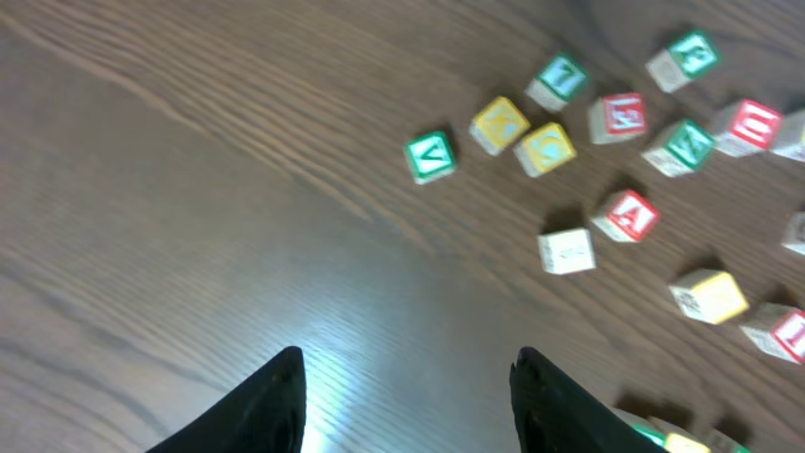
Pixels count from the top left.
[request] Looking at a see-through print of this image from behind, is the green-marked cube @ [429, 152] to the right or left of the red-lettered block @ [747, 123]?
[reply] right
[request] To increase the gap between the red-lettered block @ [747, 123] and the yellow-faced cube @ [544, 151] by moving only the red-lettered block @ [747, 123], do I sweep it right or left in the image?
[reply] right
[request] If horizontal pixel positions are counted from the image's right edge, is the yellow-faced cube @ [544, 151]'s value smaller or larger than the gripper's?
[reply] smaller
